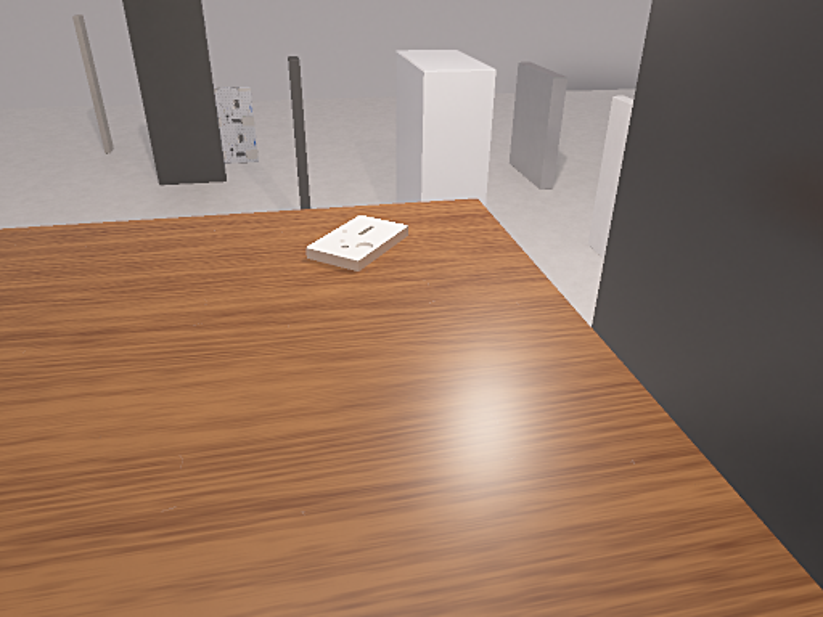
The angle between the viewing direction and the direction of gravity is 60°.
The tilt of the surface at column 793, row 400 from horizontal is 90°.
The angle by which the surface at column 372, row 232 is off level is 2°.
